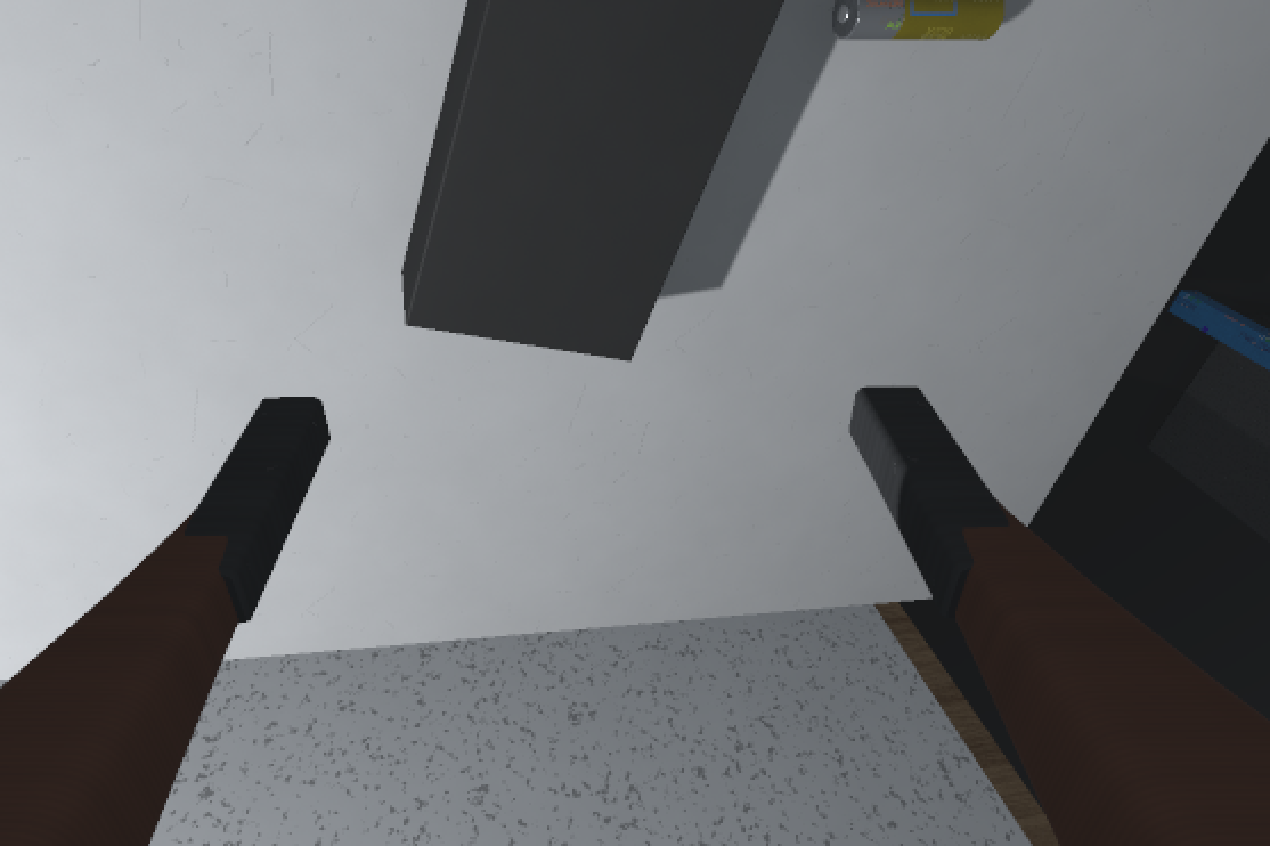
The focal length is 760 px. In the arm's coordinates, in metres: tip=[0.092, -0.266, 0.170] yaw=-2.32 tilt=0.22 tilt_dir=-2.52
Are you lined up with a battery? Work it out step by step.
Battery: at (917, 14)
Spot straight below the gripper: (447, 42)
Gap right in the image ~ 0.196 m
Gap up in the image ~ 0.001 m
Image right, in the arm's axes = (cos(yaw), sin(yaw)) = (cos(-2.32), sin(-2.32)) = (-0.681, -0.732)
Image up, in the arm's axes = (-sin(yaw), cos(yaw)) = (0.732, -0.681)
Move = gap right * image right + gap up * image up = 0.196 * (-0.681, -0.732) + 0.001 * (0.732, -0.681) = (-0.133, -0.144) m
New position = tip + move = (0.092, -0.266) + (-0.133, -0.144) = (-0.041, -0.410) m
Length of the move = sqrt((-0.133)**2 + (-0.144)**2) = 0.196 m
Lined up (within 0.02 m)? 0.196 >= 0.02, so no
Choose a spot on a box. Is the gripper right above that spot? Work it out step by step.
Box: at (609, 46)
Spot straight below the gripper: (447, 42)
Gap right in the image ~ 0.055 m
Gap up in the image ~ 0.004 m
Image right, in the arm's axes = (cos(yaw), sin(yaw)) = (cos(-2.32), sin(-2.32)) = (-0.681, -0.732)
Image up, in the arm's axes = (-sin(yaw), cos(yaw)) = (0.732, -0.681)
Move = gap right * image right + gap up * image up = 0.055 * (-0.681, -0.732) + 0.004 * (0.732, -0.681) = (-0.035, -0.043) m
New position = tip + move = (0.092, -0.266) + (-0.035, -0.043) = (0.057, -0.309) m
Length of the move = sqrt((-0.035)**2 + (-0.043)**2) = 0.055 m
Lined up (within 0.02 m)? 0.055 >= 0.02, so no
